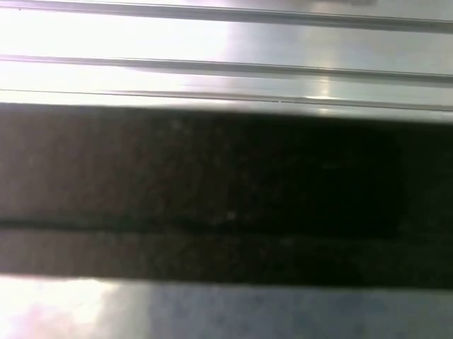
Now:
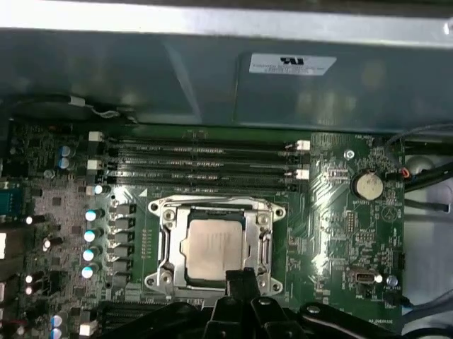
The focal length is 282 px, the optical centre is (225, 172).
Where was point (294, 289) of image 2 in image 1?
out of view
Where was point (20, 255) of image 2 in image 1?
out of view
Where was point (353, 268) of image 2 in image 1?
out of view
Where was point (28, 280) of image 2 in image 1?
out of view
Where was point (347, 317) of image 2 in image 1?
on the gripper
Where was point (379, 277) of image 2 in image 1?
out of view
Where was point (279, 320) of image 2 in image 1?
on the gripper
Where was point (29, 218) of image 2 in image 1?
out of view
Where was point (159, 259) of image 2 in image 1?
out of view
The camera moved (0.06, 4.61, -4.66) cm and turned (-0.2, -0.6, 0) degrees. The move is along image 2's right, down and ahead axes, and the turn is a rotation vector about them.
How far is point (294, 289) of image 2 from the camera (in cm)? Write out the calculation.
Same point in image 1: out of view, so can't triangulate
Depth by eye ≈ 21.0 cm
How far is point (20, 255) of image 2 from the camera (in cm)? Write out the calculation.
Same point in image 1: out of view, so can't triangulate
Depth by eye ≈ 20.4 cm
